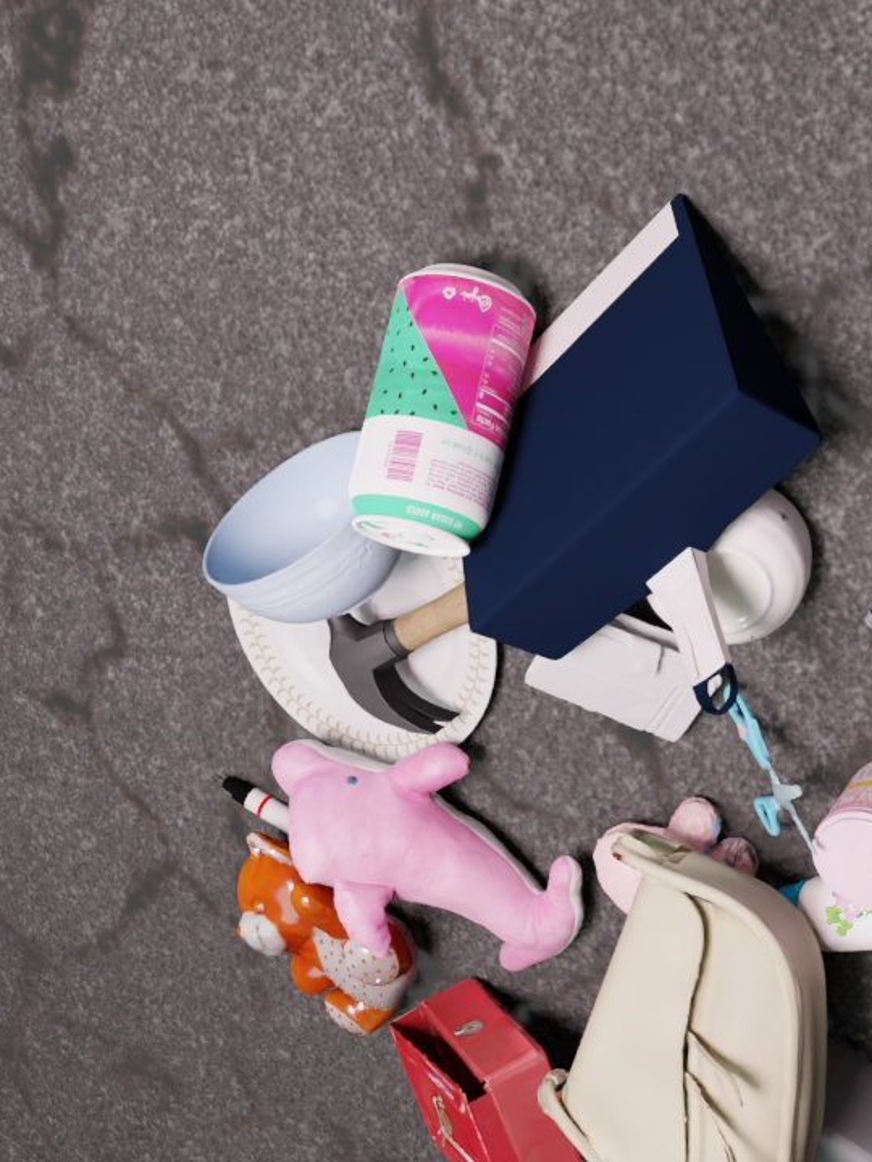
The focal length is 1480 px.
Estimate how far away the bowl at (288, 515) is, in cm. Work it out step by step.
Edge pixels: (230, 601), (394, 549)
Physical size ~ 11.6 cm
Apparent size = sqrt((394 - 230)**2 + (601 - 549)**2) = 172 px
Depth = focal length * physical size / apparent size = 1480 * 11.6 / 172 = 99.8 cm
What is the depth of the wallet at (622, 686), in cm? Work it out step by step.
Edge pixels: (535, 657), (695, 719)
Physical size ~ 11.3 cm
Apparent size = sqrt((695 - 535)**2 + (719 - 657)**2) = 172 px
Depth = focal length * physical size / apparent size = 1480 * 11.3 / 172 = 97.2 cm
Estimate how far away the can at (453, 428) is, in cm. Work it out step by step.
Edge pixels: (475, 268), (407, 551)
Physical size ~ 17.9 cm
Apparent size = sqrt((475 - 407)**2 + (551 - 268)**2) = 291 px
Depth = focal length * physical size / apparent size = 1480 * 17.9 / 291 = 91.0 cm
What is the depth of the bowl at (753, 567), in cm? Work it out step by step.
Edge pixels: (765, 493), (765, 637)
Physical size ~ 8.7 cm
Apparent size = 637 - 493 = 144 px
Depth = focal length * physical size / apparent size = 1480 * 8.7 / 144 = 89.4 cm
